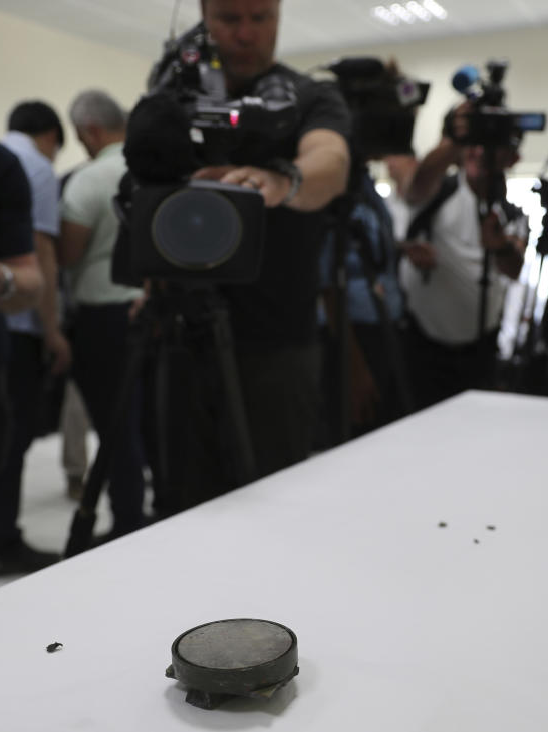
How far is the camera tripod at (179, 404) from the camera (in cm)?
108.0
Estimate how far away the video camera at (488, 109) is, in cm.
202.1
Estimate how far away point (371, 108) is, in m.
1.888
